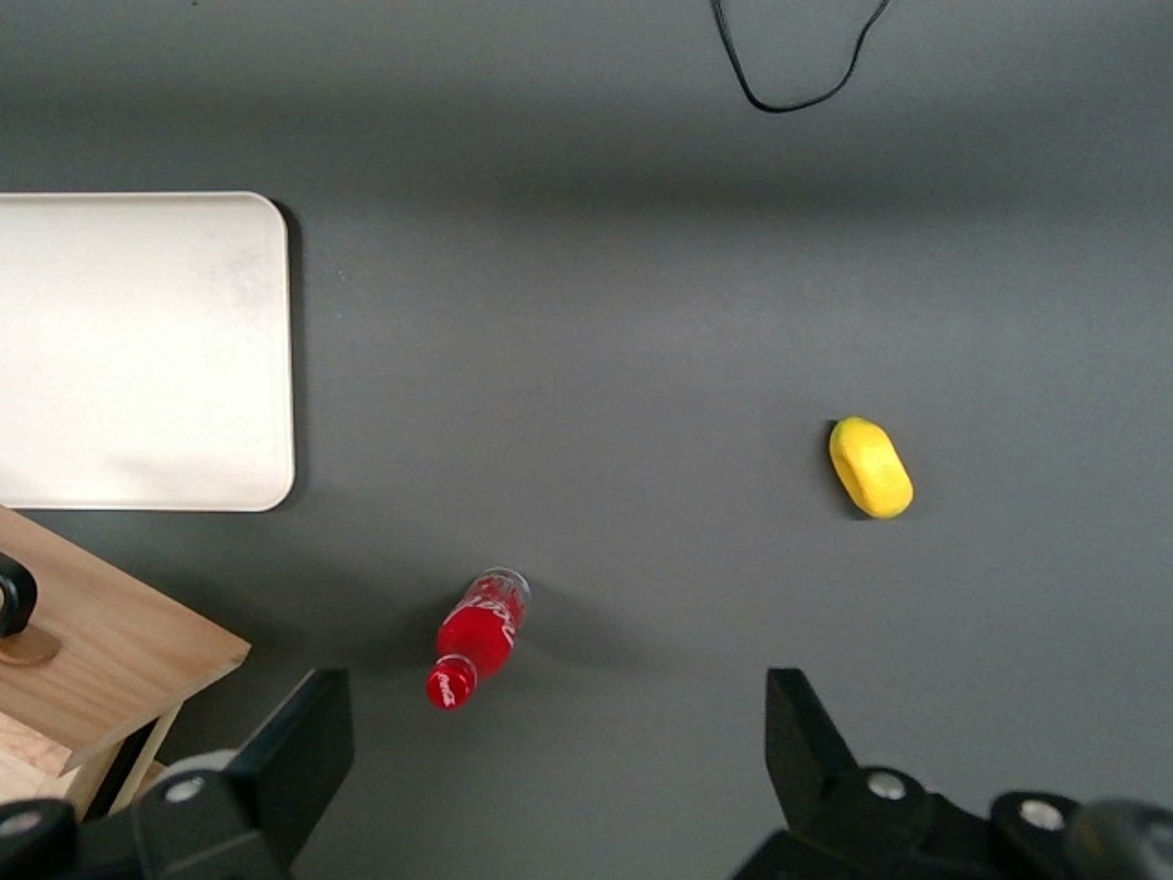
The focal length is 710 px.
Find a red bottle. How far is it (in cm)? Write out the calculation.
Position in the image: (473, 642)
Opposite edges: (444, 623), (508, 655)
Span in pixels = sqrt((508 - 444)**2 + (655 - 623)**2) = 72 px
True span ~ 5.0 cm
Depth = focal length * true span / span in pixels = 710 * 5.0 / 72 = 49.3 cm
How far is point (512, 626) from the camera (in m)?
0.527
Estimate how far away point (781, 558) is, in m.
0.606
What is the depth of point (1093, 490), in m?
0.594
